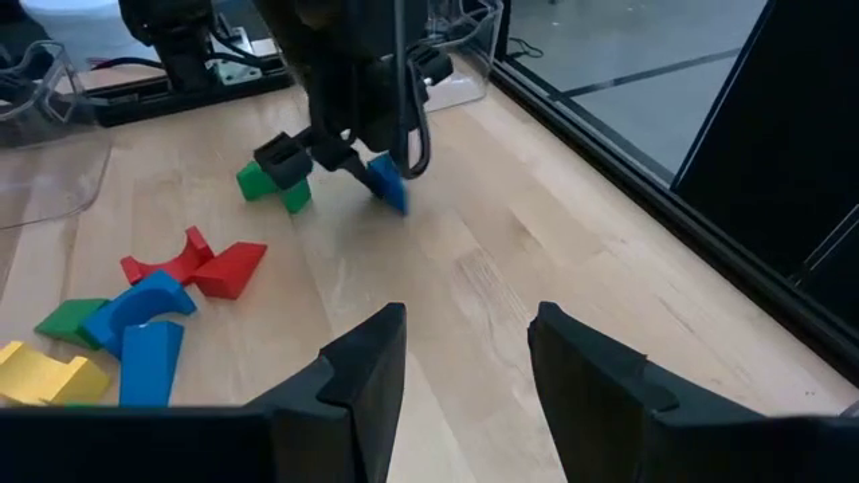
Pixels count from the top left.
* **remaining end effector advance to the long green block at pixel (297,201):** 30.0cm
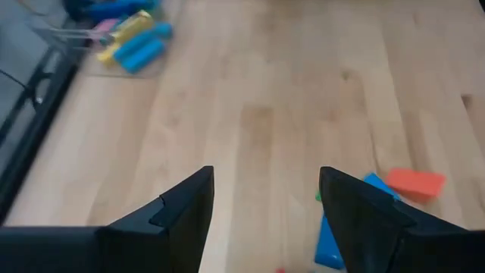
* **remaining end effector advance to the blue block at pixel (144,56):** 34.1cm
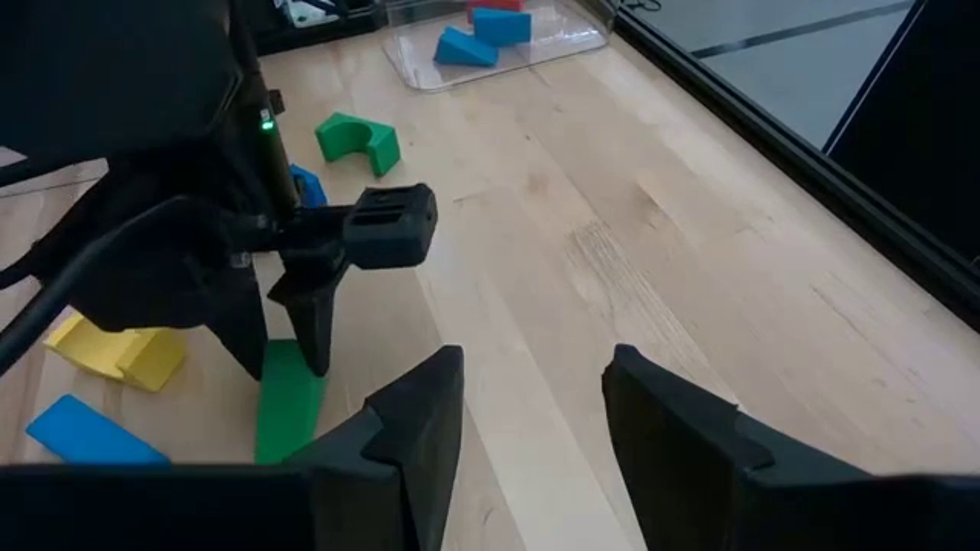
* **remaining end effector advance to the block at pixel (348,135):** 32.9cm
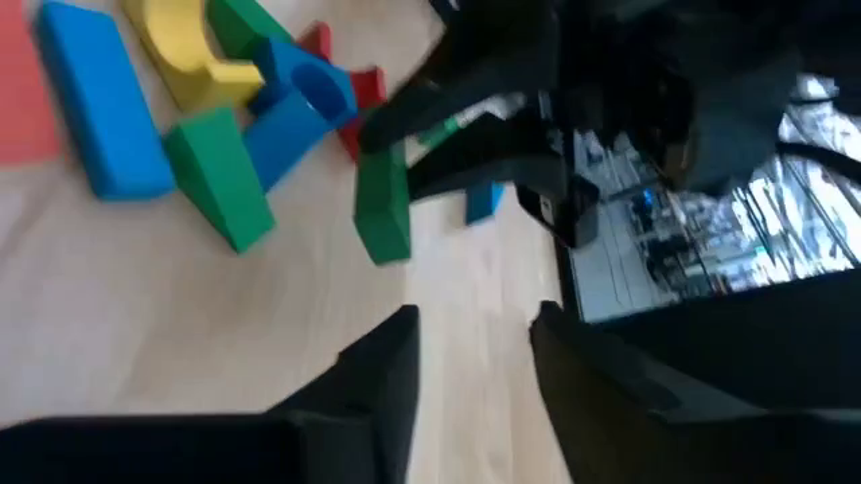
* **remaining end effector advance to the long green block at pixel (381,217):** 4.4cm
